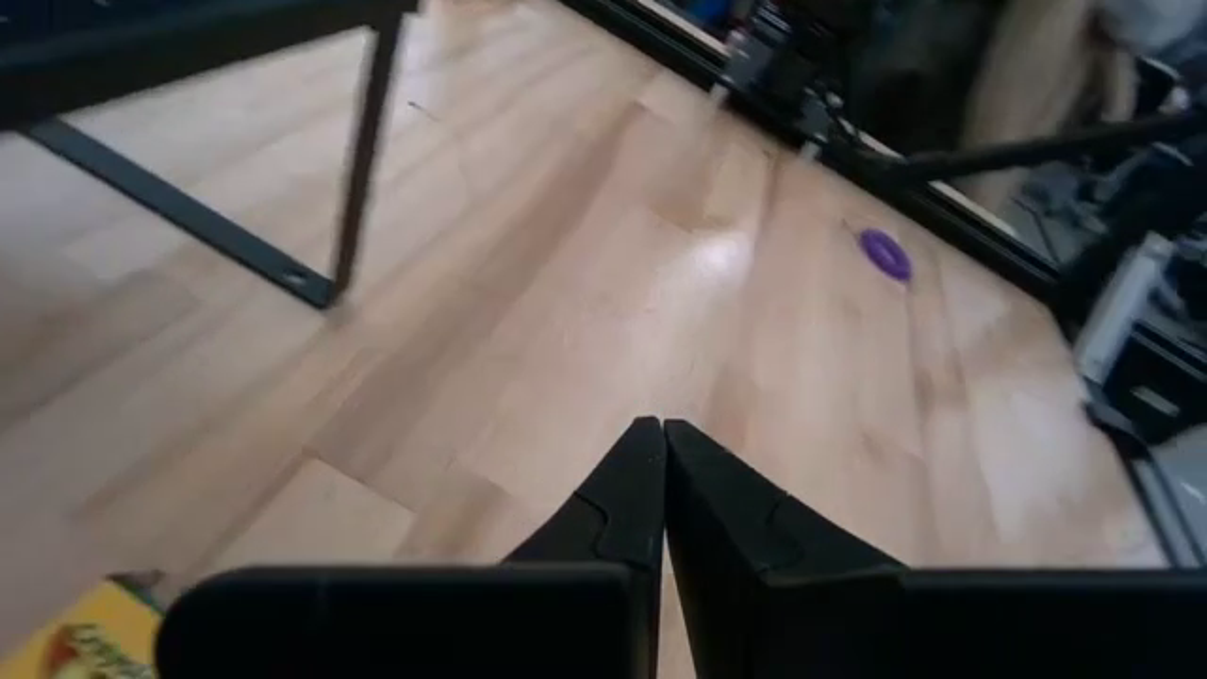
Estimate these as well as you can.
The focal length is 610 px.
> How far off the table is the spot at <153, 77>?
12.8 centimeters
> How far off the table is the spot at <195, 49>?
13.1 centimeters
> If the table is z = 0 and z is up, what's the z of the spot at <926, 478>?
0.0 centimeters
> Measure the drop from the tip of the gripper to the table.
12.3 centimeters
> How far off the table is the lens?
20.3 centimeters
